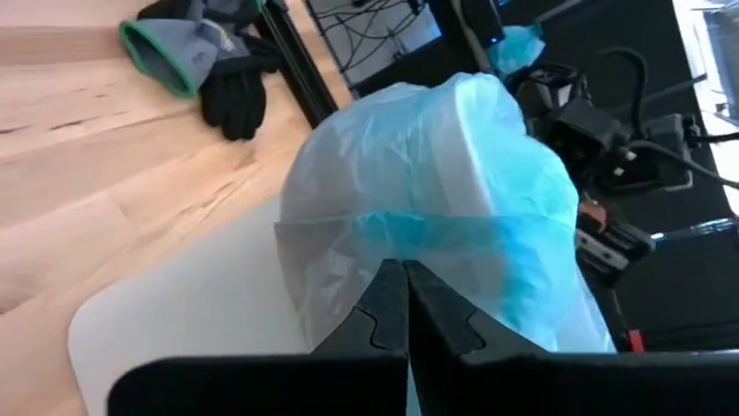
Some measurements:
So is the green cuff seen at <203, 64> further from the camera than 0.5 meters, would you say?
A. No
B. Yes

A

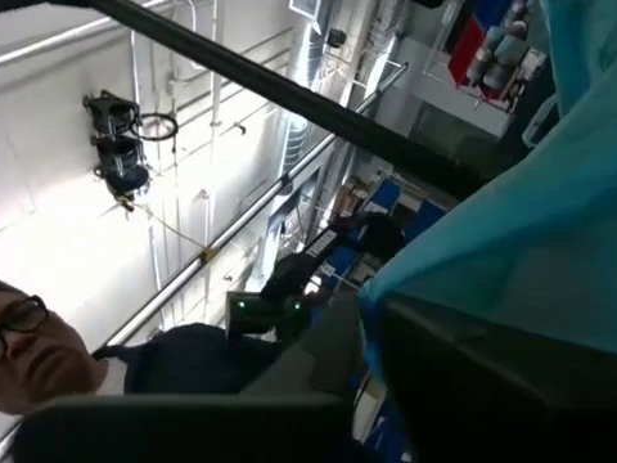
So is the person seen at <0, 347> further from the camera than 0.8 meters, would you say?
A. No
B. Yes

A

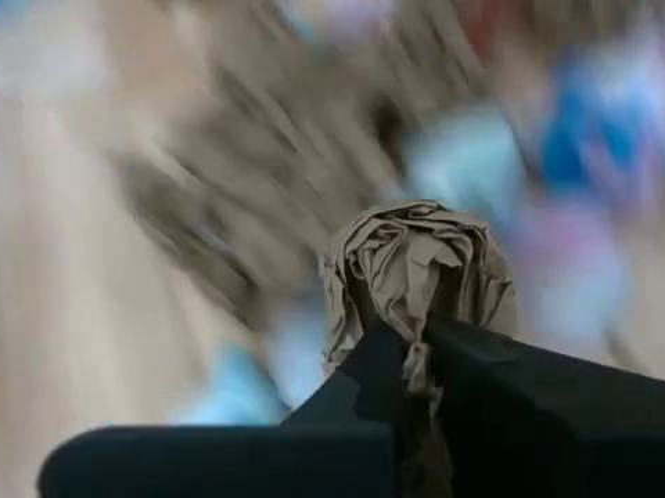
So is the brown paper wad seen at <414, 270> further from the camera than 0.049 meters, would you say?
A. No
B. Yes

B

